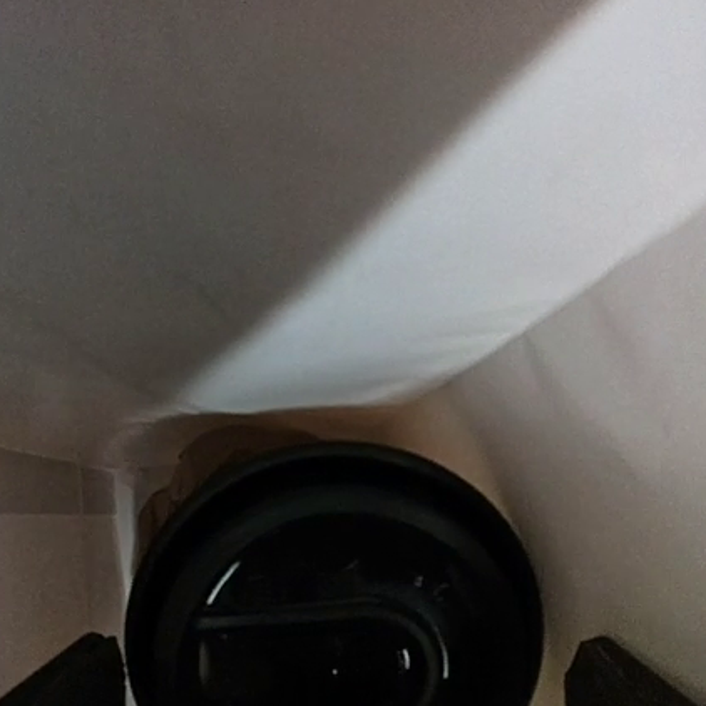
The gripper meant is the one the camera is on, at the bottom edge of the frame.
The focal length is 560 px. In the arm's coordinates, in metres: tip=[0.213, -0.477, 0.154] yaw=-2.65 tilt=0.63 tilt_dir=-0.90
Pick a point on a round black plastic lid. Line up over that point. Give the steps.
Round black plastic lid: pixel (335, 611)
Spot straight below the gripper: (351, 666)
Offset right in the image ≈ -0.003 m
Offset up in the image ≈ 0.012 m
Image right, in the arm's axes = (cos(yaw), sin(yaw)) = (cos(-2.65), sin(-2.65)) = (-0.882, -0.472)
Image up, in the arm's axes = (-sin(yaw), cos(yaw)) = (0.472, -0.882)
Move = offset right × image right + offset up × image up = -0.003 × (-0.882, -0.472) + 0.012 × (0.472, -0.882) = (0.008, -0.009) m
New position = tip + move = (0.213, -0.477) + (0.008, -0.009) = (0.221, -0.486) m
Distance to move = √(0.008² + (-0.009)²) = 0.012 m
Lined up to begin with (within 0.02 m)? 0.012 < 0.02, so yes
